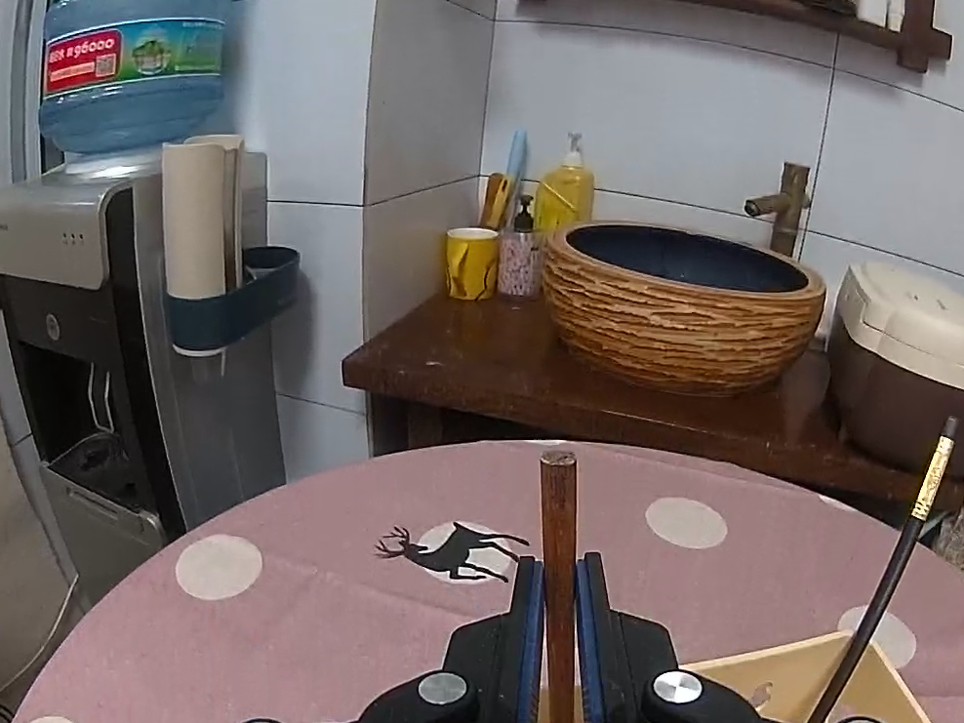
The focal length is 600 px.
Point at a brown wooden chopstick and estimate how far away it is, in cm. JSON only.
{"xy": [557, 547], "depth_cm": 12.0}
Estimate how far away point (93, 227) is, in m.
0.44
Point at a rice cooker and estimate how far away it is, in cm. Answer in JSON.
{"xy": [921, 362], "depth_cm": 53.0}
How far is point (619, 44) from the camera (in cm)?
86.5
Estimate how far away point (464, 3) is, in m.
0.76
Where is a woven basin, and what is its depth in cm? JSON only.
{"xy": [682, 303], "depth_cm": 61.9}
